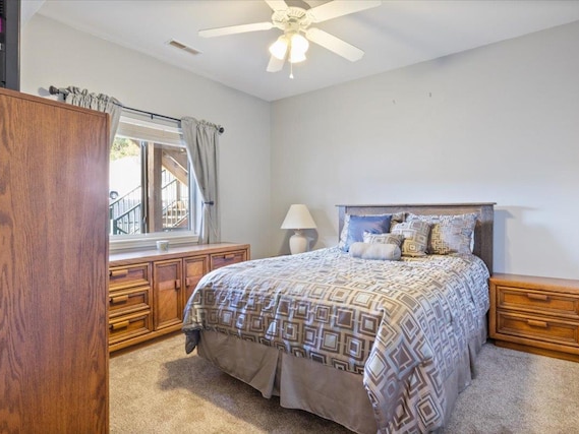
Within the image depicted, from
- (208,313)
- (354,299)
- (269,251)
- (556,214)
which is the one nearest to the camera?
(354,299)

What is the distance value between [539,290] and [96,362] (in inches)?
118

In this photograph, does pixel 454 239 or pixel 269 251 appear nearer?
pixel 454 239

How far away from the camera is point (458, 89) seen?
11.0 ft

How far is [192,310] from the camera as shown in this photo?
2.31 m

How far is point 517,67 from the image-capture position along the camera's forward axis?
9.98ft

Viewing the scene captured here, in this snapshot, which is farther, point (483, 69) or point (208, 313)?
point (483, 69)

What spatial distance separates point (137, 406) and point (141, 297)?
1055 millimetres

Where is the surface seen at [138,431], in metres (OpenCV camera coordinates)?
(-0.79, 1.14, 1.81)

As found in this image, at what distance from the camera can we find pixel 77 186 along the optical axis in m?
1.15

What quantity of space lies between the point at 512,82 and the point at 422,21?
42.0 inches

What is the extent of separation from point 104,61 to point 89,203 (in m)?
2.61

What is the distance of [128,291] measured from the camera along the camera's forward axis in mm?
2815

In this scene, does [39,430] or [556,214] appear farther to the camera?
[556,214]

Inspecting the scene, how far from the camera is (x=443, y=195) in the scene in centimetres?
347

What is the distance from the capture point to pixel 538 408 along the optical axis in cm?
188

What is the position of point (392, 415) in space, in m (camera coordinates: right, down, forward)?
(0.46, 0.88, 1.47)

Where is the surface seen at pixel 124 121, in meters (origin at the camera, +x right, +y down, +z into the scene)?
(-1.61, -0.93, 3.34)

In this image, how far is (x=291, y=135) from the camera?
472 centimetres

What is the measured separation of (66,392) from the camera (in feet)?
3.70

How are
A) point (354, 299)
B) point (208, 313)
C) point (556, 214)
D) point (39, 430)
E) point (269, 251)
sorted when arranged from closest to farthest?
point (39, 430) → point (354, 299) → point (208, 313) → point (556, 214) → point (269, 251)

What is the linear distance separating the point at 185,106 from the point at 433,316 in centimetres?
336

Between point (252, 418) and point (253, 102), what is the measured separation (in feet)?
12.8
